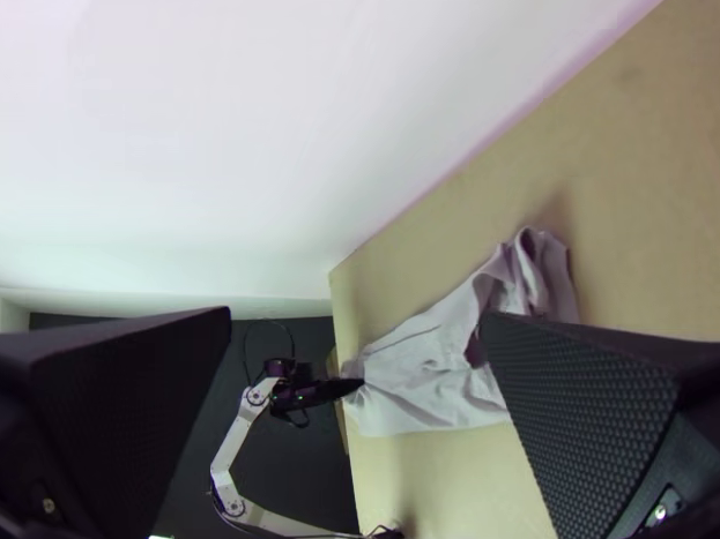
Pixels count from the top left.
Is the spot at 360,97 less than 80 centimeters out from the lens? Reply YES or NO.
YES
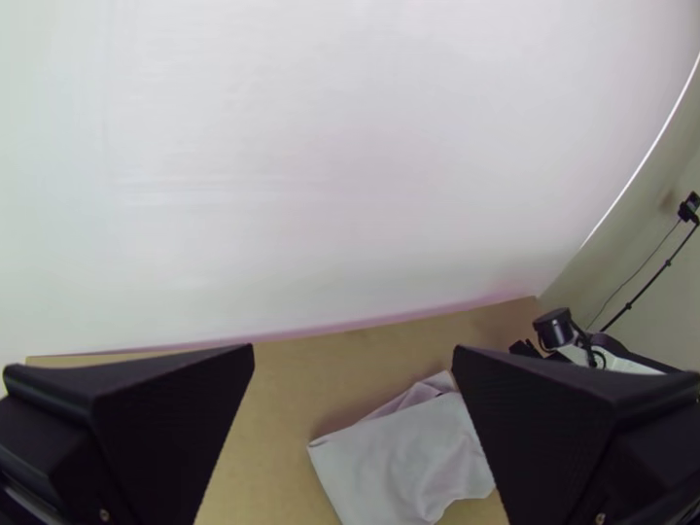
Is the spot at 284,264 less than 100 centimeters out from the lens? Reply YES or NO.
YES
